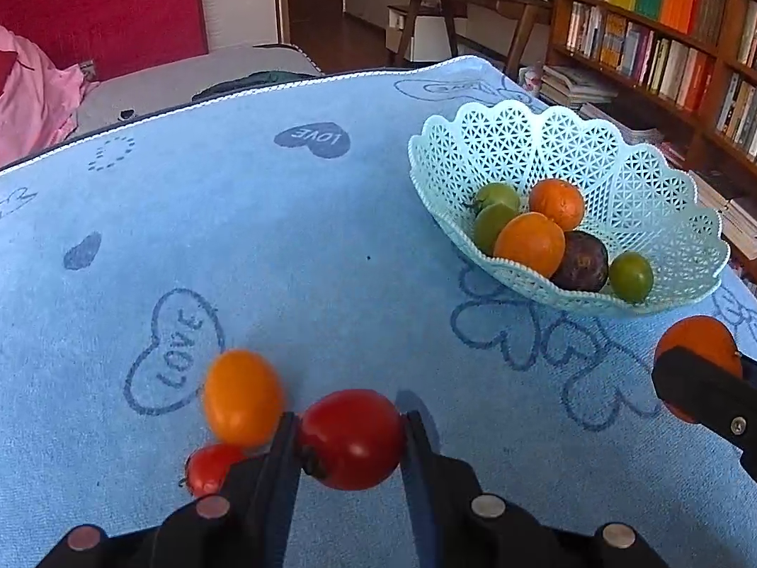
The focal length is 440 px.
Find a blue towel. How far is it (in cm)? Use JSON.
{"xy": [37, 326], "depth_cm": 22.6}
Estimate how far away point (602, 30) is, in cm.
121.0
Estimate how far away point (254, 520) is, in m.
0.076
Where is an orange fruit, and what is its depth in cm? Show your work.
Position in the image: (242, 396)
Edge pixels: (231, 444), (254, 352)
Size in the image = √((254 − 231)² + (444 − 352)²) = 95 px
Actual size ≈ 4.1 cm
Distance = focal length × actual size / size in the image = 440 × 4.1 / 95 = 19.0 cm
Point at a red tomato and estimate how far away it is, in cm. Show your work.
Position in the image: (353, 440)
Edge pixels: (299, 439), (403, 439)
Size in the image = 403 − 299 = 104 px
Actual size ≈ 2.7 cm
Distance = focal length × actual size / size in the image = 440 × 2.7 / 104 = 11.4 cm
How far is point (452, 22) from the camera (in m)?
2.322
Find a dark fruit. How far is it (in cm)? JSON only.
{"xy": [585, 265], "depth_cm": 22.4}
